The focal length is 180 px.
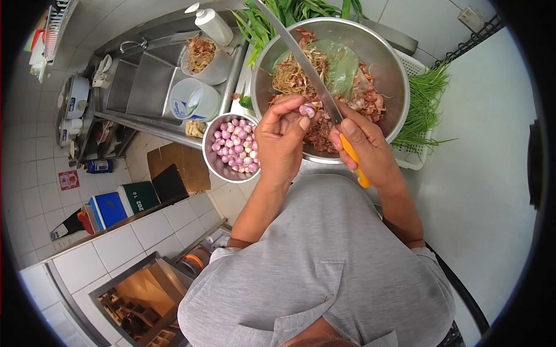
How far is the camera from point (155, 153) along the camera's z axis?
1723mm

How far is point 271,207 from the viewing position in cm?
32.8

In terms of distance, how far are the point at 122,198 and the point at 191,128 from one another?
1.478 metres

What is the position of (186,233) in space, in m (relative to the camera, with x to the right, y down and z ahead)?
(-0.615, 0.499, 1.128)

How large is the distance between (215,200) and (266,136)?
143.7cm

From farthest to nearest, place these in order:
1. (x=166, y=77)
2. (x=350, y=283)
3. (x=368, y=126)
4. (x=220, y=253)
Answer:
(x=166, y=77) > (x=220, y=253) > (x=368, y=126) > (x=350, y=283)

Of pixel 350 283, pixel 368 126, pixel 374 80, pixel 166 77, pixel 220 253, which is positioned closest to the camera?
pixel 350 283

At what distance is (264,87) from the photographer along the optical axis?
426 mm

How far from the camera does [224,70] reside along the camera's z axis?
0.577 metres

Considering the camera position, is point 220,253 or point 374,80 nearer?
point 220,253

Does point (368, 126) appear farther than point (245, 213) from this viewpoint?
No

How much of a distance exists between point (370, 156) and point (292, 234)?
175mm

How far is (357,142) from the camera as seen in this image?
198 mm

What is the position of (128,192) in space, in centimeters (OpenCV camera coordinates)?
(-146.0, 28.9, 138.0)

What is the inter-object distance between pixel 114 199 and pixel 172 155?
85.7cm

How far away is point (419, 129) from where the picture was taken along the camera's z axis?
1.327 feet

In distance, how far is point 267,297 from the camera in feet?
0.571

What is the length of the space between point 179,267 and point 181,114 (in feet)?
2.845

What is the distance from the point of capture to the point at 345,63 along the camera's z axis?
11.90 inches

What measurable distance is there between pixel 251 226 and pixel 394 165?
0.957 feet

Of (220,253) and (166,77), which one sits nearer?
(220,253)

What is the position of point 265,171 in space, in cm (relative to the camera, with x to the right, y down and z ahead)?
(-0.8, 1.0, 27.8)

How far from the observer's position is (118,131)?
4.903ft
